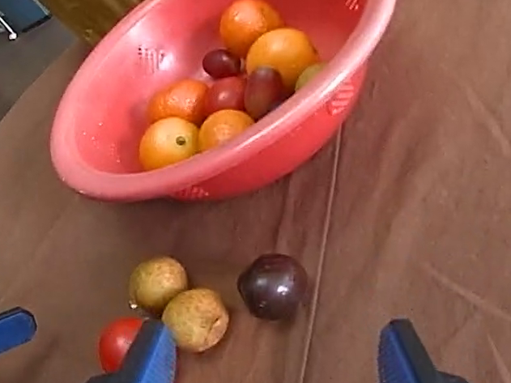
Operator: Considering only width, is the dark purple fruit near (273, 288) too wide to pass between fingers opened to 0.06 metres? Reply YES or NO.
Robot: NO
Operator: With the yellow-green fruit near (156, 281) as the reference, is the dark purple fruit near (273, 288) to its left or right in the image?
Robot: right
